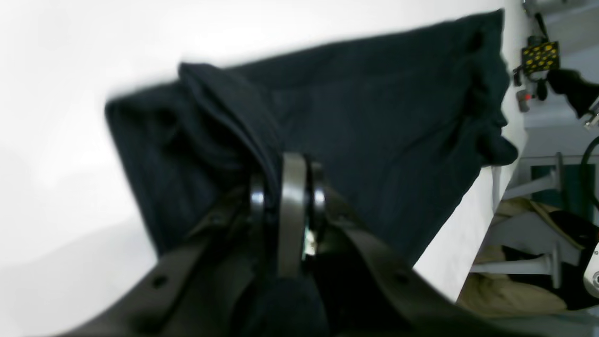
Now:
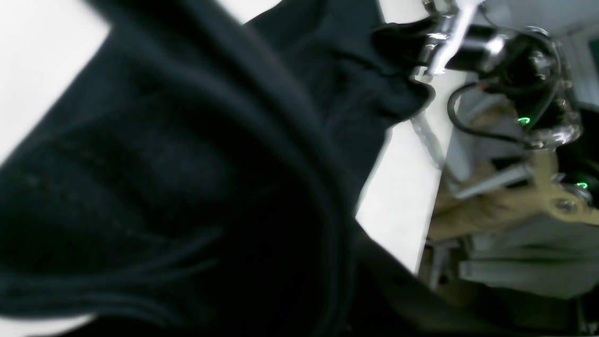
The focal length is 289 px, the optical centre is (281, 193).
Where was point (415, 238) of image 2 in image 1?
[462, 274]
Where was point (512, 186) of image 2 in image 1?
[516, 280]
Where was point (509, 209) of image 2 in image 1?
[504, 299]
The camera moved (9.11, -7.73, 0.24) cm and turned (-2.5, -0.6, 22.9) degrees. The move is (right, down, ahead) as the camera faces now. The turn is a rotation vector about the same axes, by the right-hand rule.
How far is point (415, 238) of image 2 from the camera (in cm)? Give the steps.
Match in image 1: (462, 274)
Lens distortion: small
With the camera's turn undone = (462, 274) rotated by (2.5, 0.6, -22.9) degrees = (480, 184)
Parallax in x = 480 − 415 = 65 px
Pixels from centre = 480 − 281 = 199 px
Depth = (focal length × move right − pixels from centre × move ahead) ÷ parallax = (289 × 9.11 − 199 × 0.24) ÷ 65 = (2632.79 − 47.76) ÷ 65 = 2585.03 ÷ 65 = 39.8 cm
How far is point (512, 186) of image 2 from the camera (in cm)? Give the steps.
Match in image 1: (516, 280)
Lens distortion: small
With the camera's turn undone = (516, 280) rotated by (2.5, 0.6, -22.9) degrees = (533, 169)
Parallax in x = 533 − 512 = 21 px
Pixels from centre = 533 − 281 = 252 px
Depth = (focal length × move right − pixels from centre × move ahead) ÷ parallax = (289 × 9.11 − 252 × 0.24) ÷ 21 = (2632.79 − 60.48) ÷ 21 = 2572.31 ÷ 21 = 122.5 cm
